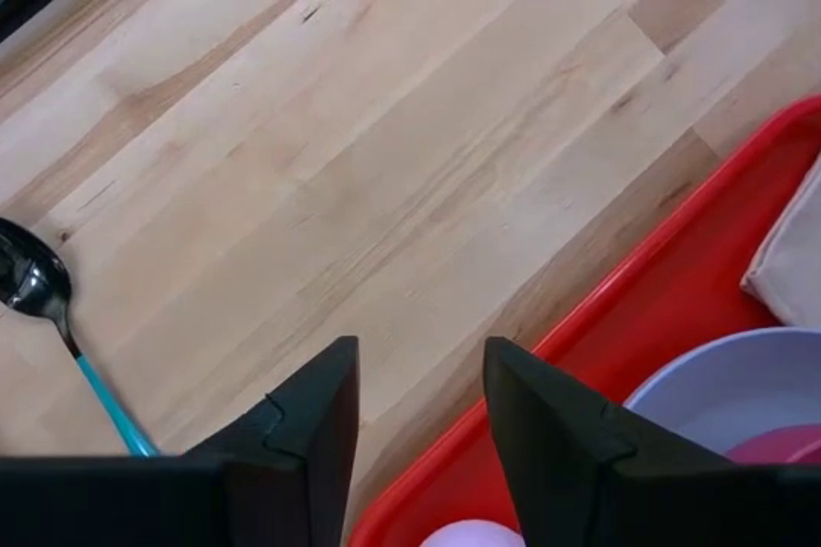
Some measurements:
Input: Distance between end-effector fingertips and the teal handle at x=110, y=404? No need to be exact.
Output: Around 25 centimeters
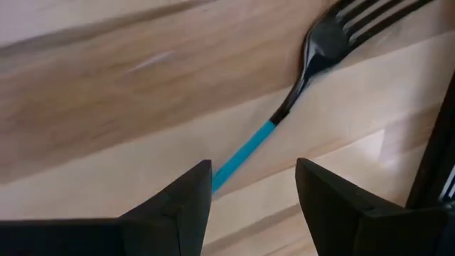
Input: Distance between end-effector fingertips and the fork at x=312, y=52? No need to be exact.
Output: Around 6 centimeters
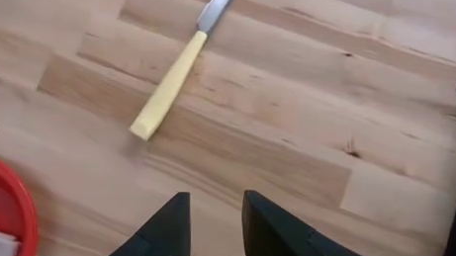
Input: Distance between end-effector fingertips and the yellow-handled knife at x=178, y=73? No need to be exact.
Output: Around 19 centimeters
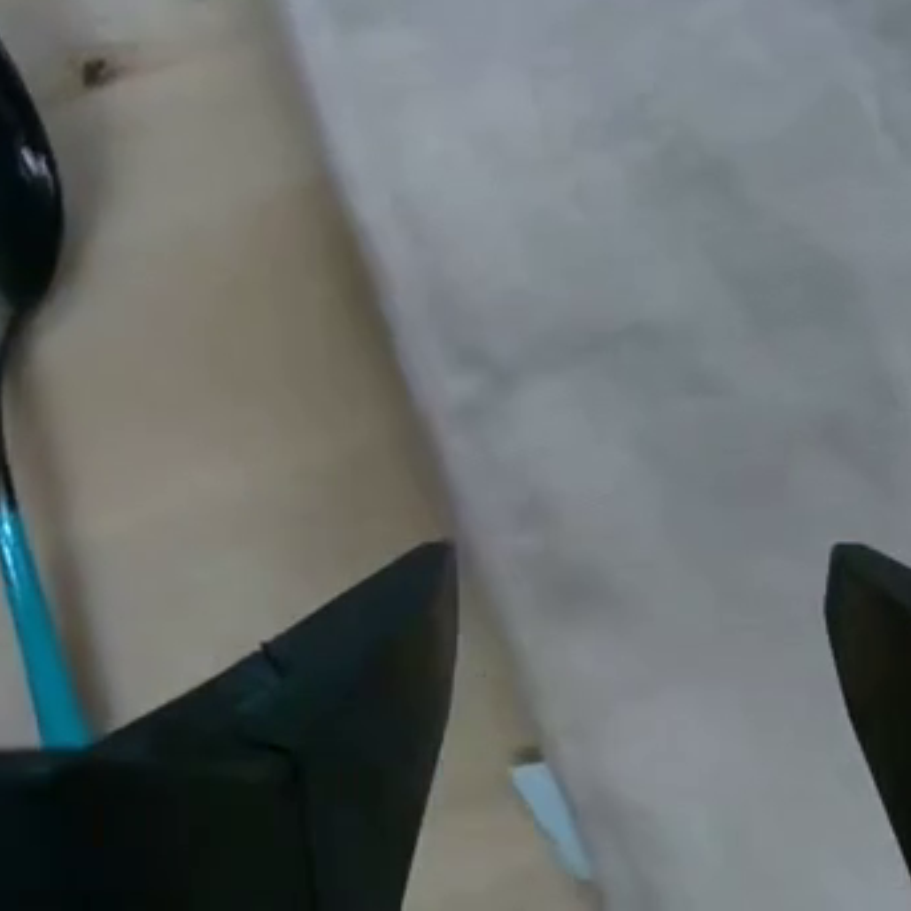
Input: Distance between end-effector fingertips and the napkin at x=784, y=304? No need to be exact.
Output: Around 6 centimeters
